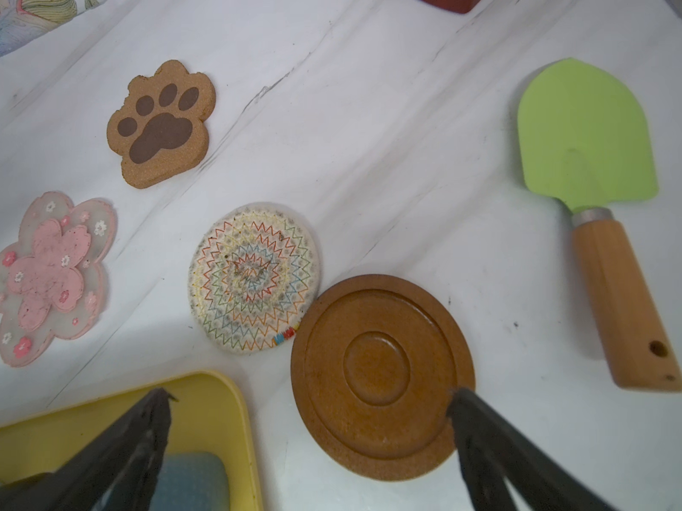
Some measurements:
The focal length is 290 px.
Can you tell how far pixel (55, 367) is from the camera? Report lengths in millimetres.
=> 220 millimetres
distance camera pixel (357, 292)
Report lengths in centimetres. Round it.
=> 19 centimetres
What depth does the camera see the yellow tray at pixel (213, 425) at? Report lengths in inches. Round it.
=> 8 inches
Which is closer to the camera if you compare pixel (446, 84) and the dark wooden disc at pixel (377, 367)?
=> the dark wooden disc at pixel (377, 367)
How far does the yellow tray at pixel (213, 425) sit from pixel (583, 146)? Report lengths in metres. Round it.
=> 0.30 metres
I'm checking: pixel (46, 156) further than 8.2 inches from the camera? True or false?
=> true
